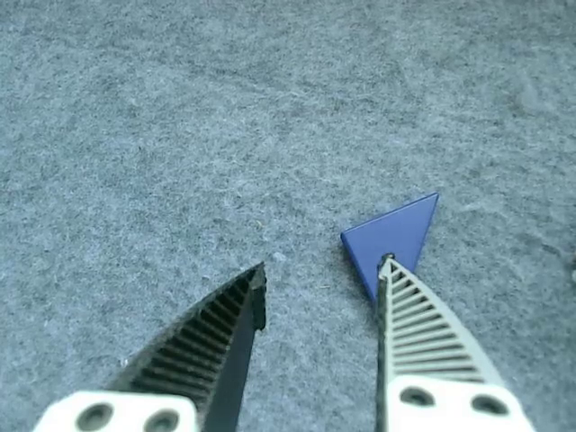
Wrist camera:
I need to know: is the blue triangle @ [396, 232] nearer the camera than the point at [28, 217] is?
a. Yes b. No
a
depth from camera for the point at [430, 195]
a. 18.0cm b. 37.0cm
a
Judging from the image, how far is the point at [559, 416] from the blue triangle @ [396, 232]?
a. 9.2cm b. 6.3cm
a
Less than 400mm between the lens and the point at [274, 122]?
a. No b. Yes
b
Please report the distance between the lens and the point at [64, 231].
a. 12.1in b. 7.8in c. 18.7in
b
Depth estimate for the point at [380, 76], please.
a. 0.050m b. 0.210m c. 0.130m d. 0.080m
b
